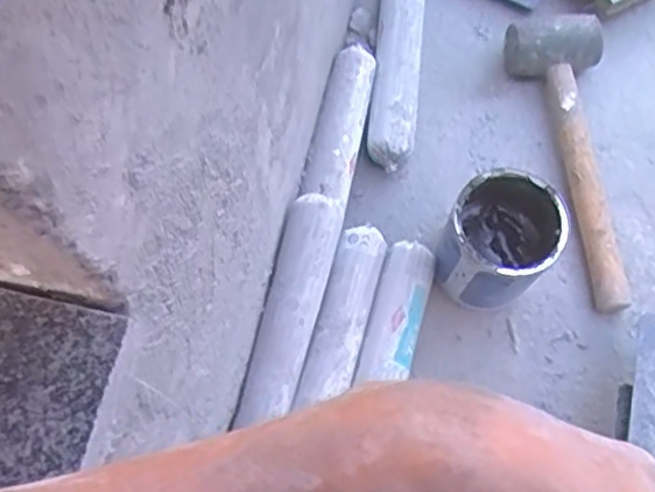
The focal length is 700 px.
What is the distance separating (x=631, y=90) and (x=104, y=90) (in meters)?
0.752

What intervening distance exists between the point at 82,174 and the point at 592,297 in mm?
610

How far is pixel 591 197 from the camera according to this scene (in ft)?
2.383

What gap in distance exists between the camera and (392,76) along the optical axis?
0.768m

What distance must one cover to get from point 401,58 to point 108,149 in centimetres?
58.8

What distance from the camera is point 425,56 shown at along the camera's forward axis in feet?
2.620

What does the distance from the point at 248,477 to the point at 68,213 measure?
0.330 feet

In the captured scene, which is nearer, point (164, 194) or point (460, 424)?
point (460, 424)

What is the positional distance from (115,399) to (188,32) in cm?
15.4

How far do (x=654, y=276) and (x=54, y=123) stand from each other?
26.99 inches

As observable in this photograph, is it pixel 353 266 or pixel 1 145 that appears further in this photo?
pixel 353 266

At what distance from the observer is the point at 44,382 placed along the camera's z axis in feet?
0.893

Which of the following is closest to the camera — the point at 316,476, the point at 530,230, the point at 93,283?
the point at 316,476

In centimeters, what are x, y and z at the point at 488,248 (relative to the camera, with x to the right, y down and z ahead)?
(15.9, 0.3, 68.8)

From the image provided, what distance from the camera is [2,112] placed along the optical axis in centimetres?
17.5

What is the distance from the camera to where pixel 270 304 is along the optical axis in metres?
0.643

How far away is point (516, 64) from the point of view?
787 millimetres

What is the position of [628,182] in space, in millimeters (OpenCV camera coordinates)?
(334, -70, 774)

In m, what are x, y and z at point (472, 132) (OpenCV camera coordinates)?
(0.164, -0.128, 0.790)

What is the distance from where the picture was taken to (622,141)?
796mm

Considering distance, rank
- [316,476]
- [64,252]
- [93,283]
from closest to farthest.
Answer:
[316,476] < [64,252] < [93,283]

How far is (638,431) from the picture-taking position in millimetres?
596

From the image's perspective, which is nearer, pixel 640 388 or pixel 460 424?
pixel 460 424
